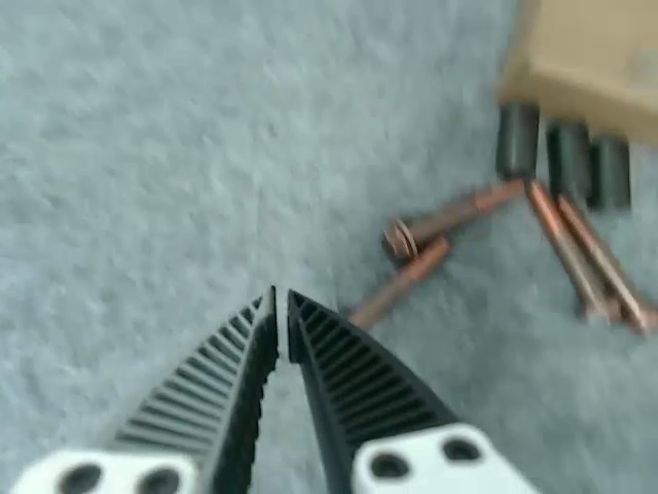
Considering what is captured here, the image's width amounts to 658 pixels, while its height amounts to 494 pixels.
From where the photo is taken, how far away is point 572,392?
20.6cm

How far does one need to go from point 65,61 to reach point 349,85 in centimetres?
15.4

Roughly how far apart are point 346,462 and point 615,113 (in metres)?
0.215

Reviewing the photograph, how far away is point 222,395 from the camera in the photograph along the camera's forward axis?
90 mm

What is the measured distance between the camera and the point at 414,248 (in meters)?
0.216

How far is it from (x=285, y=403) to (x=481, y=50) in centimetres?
20.5

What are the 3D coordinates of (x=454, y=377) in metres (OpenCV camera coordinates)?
(0.057, 0.056, 0.208)

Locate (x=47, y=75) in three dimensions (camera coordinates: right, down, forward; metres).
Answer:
(-0.150, -0.094, 0.249)

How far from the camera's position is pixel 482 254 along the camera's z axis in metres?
0.219

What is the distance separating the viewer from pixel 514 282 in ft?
0.710

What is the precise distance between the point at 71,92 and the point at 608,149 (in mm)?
272

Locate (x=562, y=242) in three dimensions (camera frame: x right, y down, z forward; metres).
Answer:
(0.109, -0.004, 0.216)

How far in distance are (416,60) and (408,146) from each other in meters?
0.050

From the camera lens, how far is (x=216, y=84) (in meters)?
0.245

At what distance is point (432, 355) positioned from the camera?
0.211m

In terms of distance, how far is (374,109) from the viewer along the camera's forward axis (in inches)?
9.45

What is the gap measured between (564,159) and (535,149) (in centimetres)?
1.5

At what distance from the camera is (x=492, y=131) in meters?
0.236
